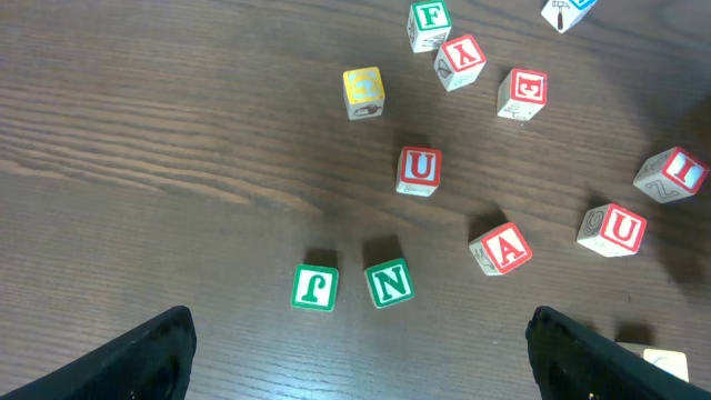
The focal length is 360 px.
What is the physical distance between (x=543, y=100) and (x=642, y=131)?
11.1 centimetres

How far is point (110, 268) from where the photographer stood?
0.933 ft

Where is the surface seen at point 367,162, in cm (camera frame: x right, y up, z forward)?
(0.8, 3.3, 31.1)

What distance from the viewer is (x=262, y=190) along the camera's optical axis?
0.303 m

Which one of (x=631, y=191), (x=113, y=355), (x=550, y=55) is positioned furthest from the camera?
(x=550, y=55)

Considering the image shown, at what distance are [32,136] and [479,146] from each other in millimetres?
389

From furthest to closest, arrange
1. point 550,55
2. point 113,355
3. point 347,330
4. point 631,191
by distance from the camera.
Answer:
1. point 550,55
2. point 631,191
3. point 347,330
4. point 113,355

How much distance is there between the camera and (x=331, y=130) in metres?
0.317

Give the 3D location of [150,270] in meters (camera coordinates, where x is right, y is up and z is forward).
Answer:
(-0.165, -0.056, 0.285)

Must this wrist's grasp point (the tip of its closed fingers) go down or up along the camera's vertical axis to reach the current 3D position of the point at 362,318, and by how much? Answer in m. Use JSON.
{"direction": "down", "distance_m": 0.058}

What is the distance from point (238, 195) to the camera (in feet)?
0.988

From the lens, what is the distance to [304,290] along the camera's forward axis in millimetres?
254

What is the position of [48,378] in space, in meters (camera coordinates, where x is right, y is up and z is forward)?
(-0.052, -0.030, 0.060)

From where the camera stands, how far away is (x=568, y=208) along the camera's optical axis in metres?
0.305

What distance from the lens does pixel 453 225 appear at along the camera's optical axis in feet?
0.982

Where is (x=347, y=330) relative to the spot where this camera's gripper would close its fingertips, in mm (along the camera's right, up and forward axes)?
(-7, -66, 183)

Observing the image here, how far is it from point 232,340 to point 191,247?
0.265 ft

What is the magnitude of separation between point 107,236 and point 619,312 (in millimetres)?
417

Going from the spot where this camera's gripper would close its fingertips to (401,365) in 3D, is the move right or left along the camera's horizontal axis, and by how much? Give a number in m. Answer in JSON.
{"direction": "right", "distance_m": 0.034}

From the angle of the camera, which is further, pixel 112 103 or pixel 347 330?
pixel 112 103

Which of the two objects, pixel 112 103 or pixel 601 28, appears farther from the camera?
pixel 601 28

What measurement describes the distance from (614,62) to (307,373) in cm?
39.1

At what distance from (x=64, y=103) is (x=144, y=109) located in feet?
0.236

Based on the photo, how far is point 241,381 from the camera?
26.7 centimetres

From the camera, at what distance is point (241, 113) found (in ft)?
1.046

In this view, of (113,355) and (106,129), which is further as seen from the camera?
(106,129)

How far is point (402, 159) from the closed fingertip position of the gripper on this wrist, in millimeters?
198
